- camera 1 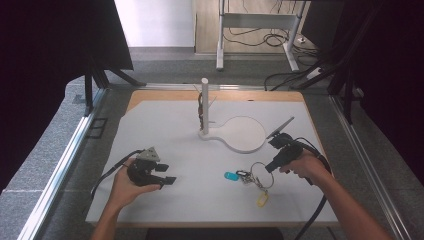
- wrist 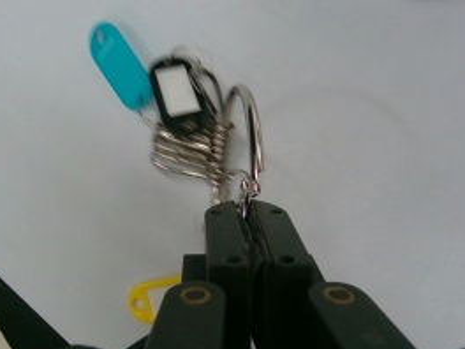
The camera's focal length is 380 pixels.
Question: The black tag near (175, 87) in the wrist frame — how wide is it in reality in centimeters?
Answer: I'd say 2.2 cm.

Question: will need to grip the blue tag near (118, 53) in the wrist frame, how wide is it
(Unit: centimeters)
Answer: I'd estimate 2.0 cm.

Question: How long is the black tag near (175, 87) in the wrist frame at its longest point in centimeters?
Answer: 3.6 cm end to end.

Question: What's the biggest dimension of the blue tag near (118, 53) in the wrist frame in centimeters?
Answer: About 4.8 cm.

